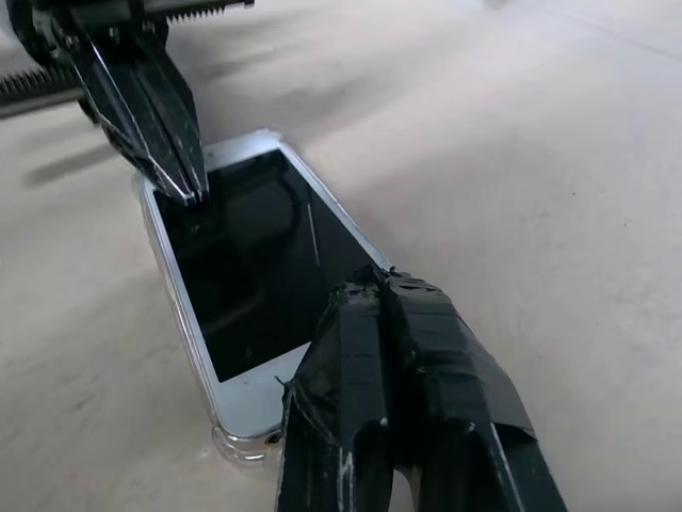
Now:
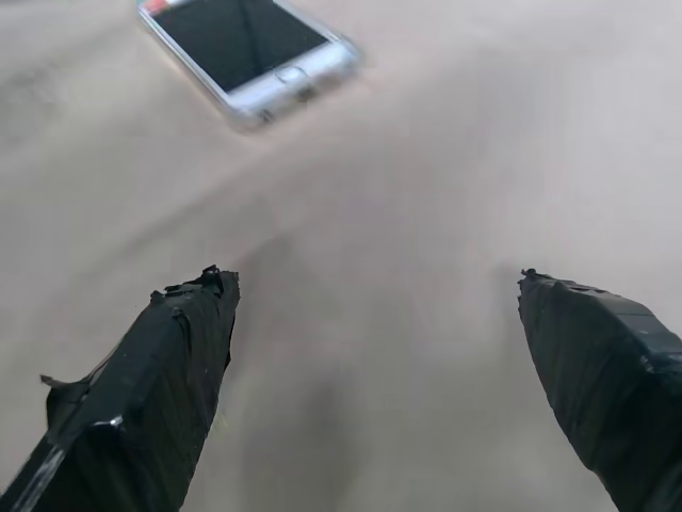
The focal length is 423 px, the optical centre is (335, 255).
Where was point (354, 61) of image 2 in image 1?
hidden
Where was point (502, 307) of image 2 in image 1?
out of view
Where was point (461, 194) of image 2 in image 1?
out of view
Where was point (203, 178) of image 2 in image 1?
out of view
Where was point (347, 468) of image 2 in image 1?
out of view
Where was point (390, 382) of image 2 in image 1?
out of view
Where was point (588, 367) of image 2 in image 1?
on the gripper
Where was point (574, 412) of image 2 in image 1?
on the gripper
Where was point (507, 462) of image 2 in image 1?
out of view
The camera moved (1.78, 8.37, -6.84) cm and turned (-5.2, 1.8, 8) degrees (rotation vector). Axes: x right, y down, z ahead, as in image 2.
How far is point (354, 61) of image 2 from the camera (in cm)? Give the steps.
In image 1: hidden, so can't triangulate
Depth by eye ≈ 17.7 cm
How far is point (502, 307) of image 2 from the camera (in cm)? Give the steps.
In image 1: out of view, so can't triangulate
Depth by eye ≈ 10.9 cm
